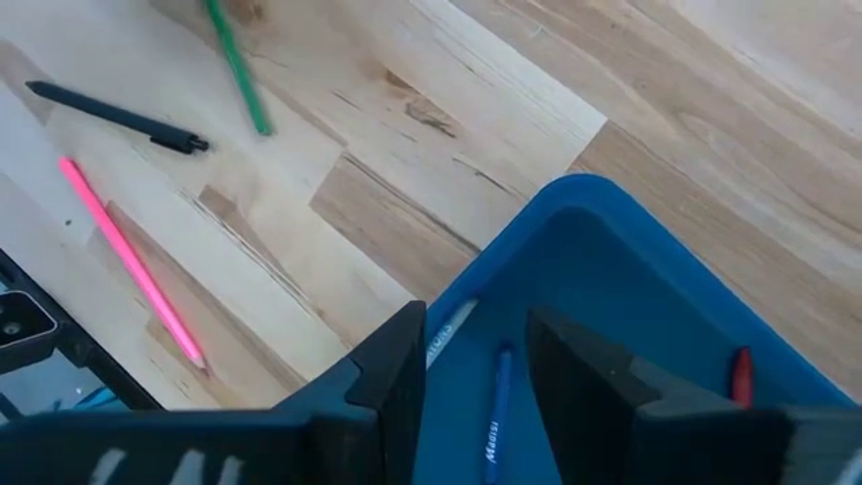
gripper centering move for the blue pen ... right 22 mm; down 79 mm
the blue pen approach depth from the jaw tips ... 97 mm
